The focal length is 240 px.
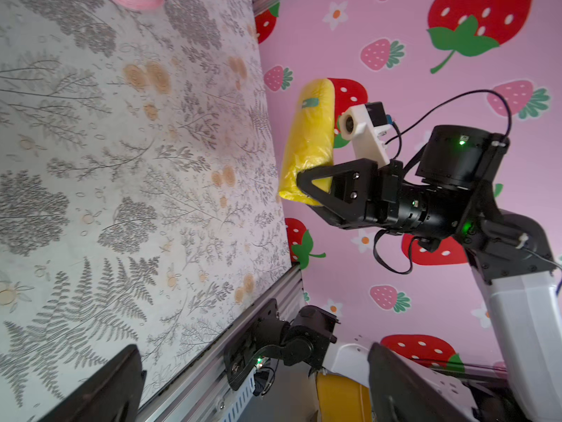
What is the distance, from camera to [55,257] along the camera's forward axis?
186mm

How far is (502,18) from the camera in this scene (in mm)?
523

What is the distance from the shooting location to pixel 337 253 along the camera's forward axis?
0.685 meters

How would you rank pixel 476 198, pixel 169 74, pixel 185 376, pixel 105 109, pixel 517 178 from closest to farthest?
pixel 105 109 < pixel 476 198 < pixel 185 376 < pixel 169 74 < pixel 517 178

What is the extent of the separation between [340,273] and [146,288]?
54.4cm

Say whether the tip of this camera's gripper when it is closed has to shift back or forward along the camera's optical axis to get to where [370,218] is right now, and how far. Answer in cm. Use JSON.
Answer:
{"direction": "forward", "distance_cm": 15.5}

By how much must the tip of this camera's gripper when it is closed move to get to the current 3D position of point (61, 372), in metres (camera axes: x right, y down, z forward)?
(-0.177, 0.074, 0.084)

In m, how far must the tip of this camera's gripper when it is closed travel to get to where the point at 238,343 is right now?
0.342

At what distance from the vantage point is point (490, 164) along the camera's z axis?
0.263 metres

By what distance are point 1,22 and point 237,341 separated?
43.5 cm

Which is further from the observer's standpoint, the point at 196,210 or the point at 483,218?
the point at 196,210

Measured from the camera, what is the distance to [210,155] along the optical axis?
1.321 ft

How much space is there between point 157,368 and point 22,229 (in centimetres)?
19.3

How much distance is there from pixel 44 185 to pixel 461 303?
2.552 feet

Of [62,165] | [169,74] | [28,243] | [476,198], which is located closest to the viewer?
[28,243]

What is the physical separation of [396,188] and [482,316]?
541mm

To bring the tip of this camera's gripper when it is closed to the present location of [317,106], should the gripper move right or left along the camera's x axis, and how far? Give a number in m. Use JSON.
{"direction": "right", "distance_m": 0.048}

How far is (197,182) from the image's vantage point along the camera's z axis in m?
0.361

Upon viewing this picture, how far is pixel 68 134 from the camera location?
0.208m

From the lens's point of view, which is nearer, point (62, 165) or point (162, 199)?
point (62, 165)

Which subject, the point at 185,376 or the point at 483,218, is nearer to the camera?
the point at 483,218

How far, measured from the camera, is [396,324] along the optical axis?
2.128ft

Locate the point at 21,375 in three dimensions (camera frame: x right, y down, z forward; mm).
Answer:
(-196, 117, 156)

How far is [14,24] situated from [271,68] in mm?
602

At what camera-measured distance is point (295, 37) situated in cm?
66.9

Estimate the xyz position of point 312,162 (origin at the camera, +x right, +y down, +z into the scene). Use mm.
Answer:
(33, -49, 266)

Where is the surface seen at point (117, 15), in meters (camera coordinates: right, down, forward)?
(-0.196, -0.219, 0.272)
